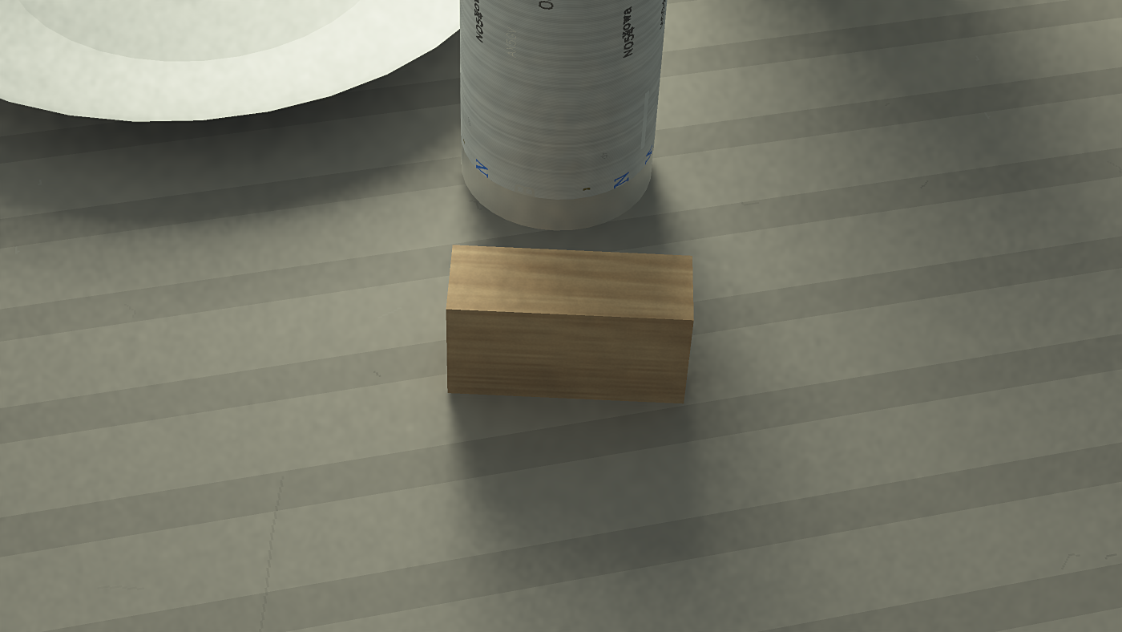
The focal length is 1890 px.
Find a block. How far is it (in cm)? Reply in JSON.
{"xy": [569, 324], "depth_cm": 58.8}
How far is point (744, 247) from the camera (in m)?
0.66
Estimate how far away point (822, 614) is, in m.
0.56
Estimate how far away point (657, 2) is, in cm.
61.7
